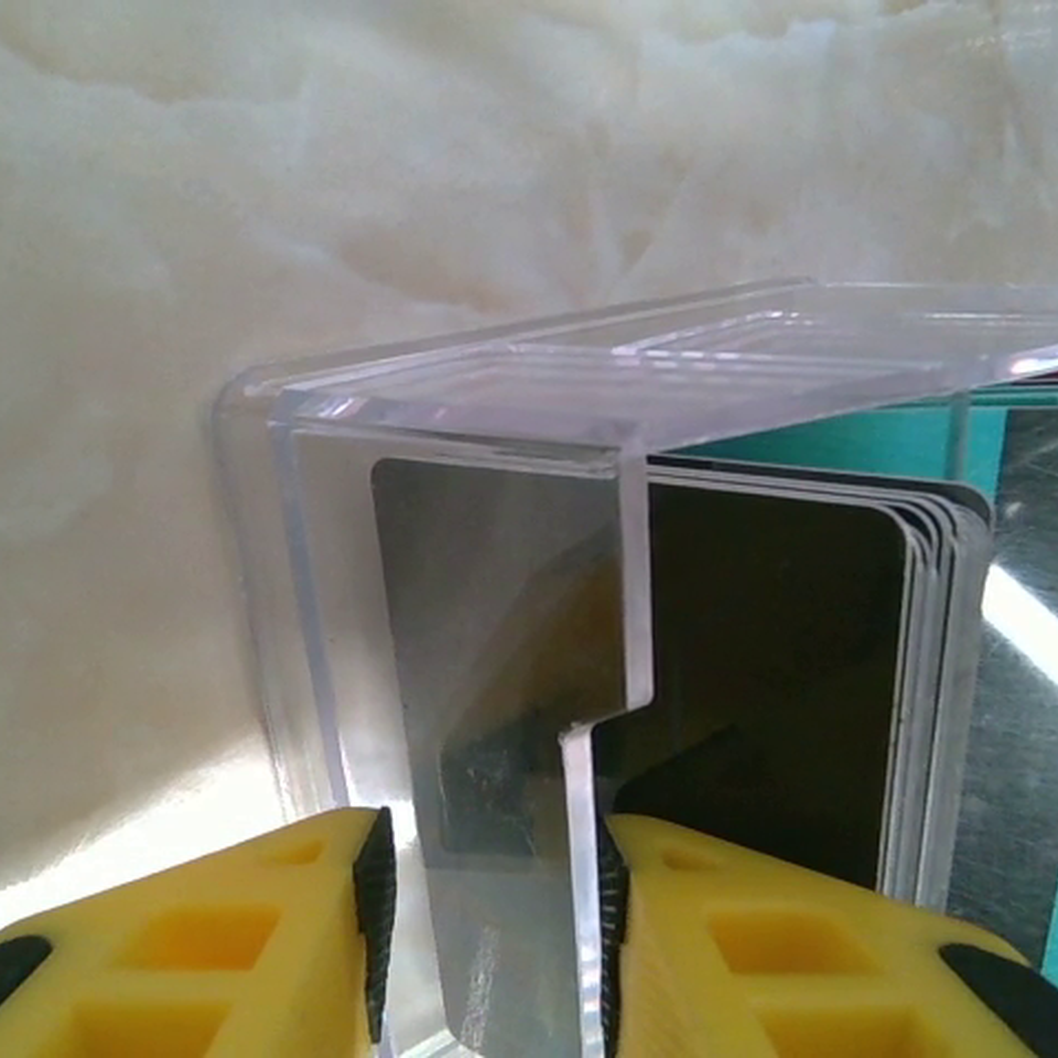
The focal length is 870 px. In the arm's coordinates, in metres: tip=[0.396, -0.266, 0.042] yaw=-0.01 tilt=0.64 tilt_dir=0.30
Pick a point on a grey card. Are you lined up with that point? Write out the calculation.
Grey card: at (479, 638)
Where the gripper would land if it went straight down: (493, 852)
Error right in the picture: about -0.004 m
Error up in the picture: about 0.027 m
Picture right, in the arm's axes = (cos(yaw), sin(yaw)) = (cos(-0.01), sin(-0.01)) = (1.000, -0.010)
Picture up, in the arm's axes = (-sin(yaw), cos(yaw)) = (0.010, 1.000)
Move = error right * picture right + error up * picture up = -0.004 * (1.000, -0.010) + 0.027 * (0.010, 1.000) = (-0.004, 0.027) m
New position = tip + move = (0.396, -0.266) + (-0.004, 0.027) = (0.392, -0.239) m
Length of the move = sqrt((-0.004)^2 + 0.027^2) = 0.027 m
Lined up (within 0.02 m)? 0.027 >= 0.02, so no
